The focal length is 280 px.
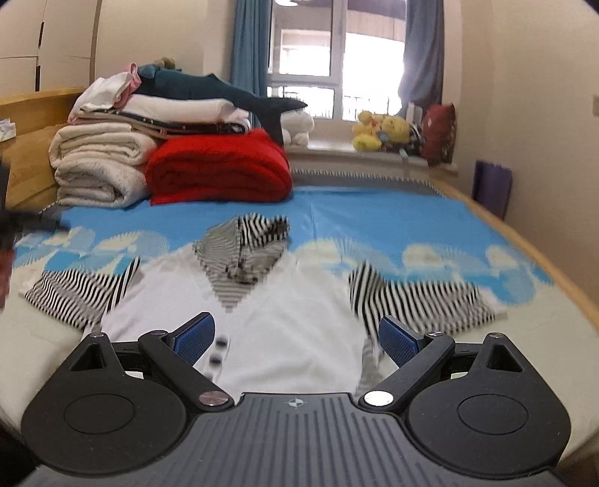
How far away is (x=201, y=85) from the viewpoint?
1.021m

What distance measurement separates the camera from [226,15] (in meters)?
1.372

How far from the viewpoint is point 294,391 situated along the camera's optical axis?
1.145ft

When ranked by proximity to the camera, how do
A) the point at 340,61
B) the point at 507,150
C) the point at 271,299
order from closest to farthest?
the point at 271,299, the point at 507,150, the point at 340,61

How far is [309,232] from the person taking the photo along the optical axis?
82.7 centimetres

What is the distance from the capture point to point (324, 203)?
106.4 cm

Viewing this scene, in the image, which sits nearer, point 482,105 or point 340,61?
point 482,105

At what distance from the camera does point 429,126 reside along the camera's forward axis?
1381 mm

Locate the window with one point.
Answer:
[339,64]

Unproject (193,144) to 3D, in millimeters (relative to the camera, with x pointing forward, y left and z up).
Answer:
(939, 382, 398)

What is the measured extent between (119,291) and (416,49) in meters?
2.273

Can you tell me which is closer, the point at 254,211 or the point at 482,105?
the point at 254,211

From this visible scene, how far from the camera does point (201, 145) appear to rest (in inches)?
36.68

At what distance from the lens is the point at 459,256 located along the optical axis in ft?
2.373

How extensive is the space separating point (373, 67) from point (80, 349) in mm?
2474

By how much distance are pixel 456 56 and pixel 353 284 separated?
158.9 cm

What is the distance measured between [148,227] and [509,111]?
70.44 inches

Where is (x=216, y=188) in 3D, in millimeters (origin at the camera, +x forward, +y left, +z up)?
(1016, 303, 240)
